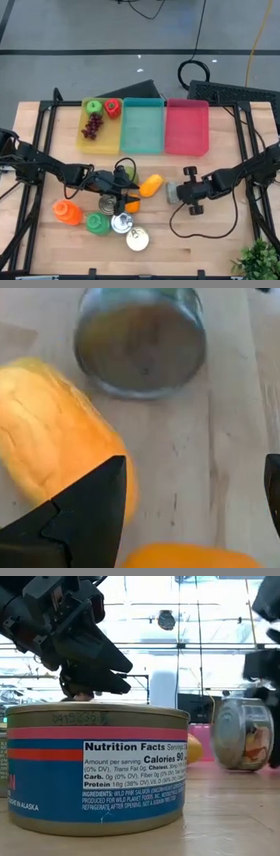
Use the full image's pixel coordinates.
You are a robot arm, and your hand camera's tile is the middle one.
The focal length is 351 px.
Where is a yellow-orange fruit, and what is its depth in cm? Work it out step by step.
Pixel: (49, 441)
Edge pixels: (16, 482), (98, 414)
Apparent span = sqrt((98 - 16)^2 + (482 - 414)^2) = 107 px
Actual span ≈ 5.1 cm
Depth = focal length * actual span / apparent span = 351 * 5.1 / 107 = 16.7 cm
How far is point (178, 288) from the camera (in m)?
0.206
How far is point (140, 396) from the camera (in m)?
0.246
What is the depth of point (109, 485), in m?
0.084
